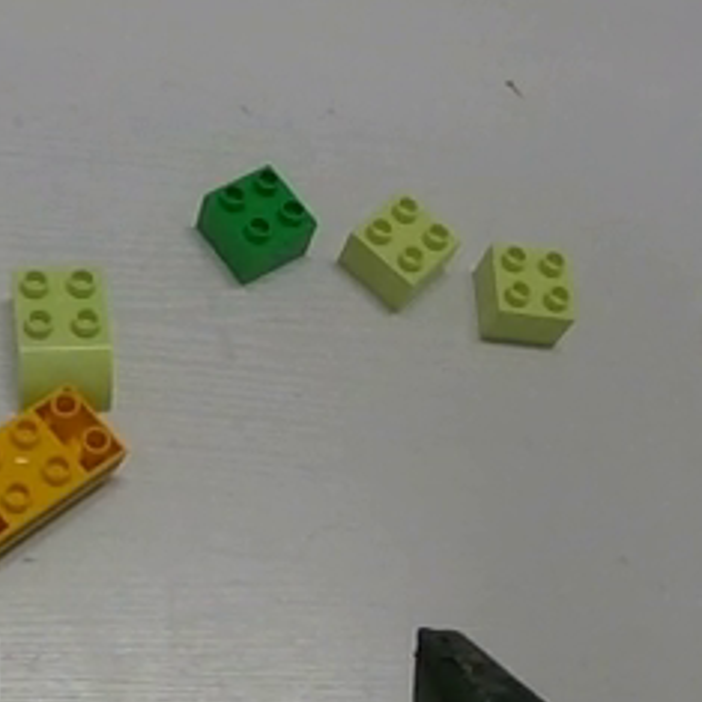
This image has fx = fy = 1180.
Can the hand, opened 0.088 meters, get around the dark green brick? Answer: yes
For this image, determine the depth of the orange lego. (Unit: m) Digits only. Answer: 0.38
Estimate the distance from the camera to the dark green brick. (Unit: m) Digits only. Answer: 0.43
